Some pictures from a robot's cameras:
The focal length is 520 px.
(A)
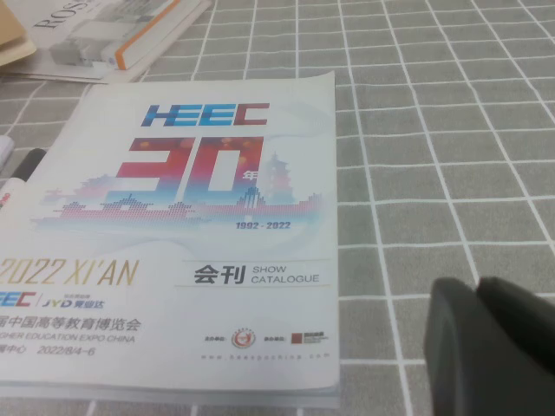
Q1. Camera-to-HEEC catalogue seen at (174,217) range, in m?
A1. 0.328

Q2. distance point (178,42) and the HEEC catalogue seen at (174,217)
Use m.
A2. 0.298

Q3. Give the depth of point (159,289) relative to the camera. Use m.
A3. 0.285

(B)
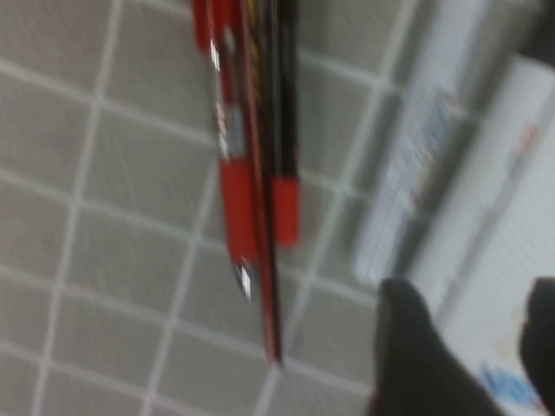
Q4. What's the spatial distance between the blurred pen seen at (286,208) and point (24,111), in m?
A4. 0.109

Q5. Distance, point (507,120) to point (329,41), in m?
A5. 0.068

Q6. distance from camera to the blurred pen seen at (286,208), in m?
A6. 0.196

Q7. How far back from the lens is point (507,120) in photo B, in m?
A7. 0.182

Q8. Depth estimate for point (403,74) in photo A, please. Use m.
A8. 0.462

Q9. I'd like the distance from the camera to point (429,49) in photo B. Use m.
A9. 0.184

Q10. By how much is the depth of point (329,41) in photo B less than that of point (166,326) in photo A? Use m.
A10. 0.080

